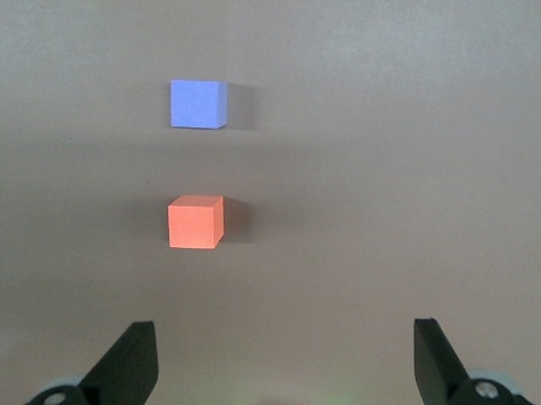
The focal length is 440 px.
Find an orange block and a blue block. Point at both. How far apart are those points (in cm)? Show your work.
Orange block: at (194, 214), depth ~ 59.3 cm
Blue block: at (197, 99), depth ~ 55.7 cm
Gap in the image plane ~ 15.1 cm
Depth gap = 59.3 - 55.7 = 3.6 cm
Straight-line distance = sqrt(gap in the image plane**2 + depth gap**2) = sqrt(15.1**2 + 3.6**2) = 15.5 cm
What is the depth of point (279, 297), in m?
0.681
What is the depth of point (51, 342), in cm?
71.1
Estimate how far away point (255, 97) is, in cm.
61.9
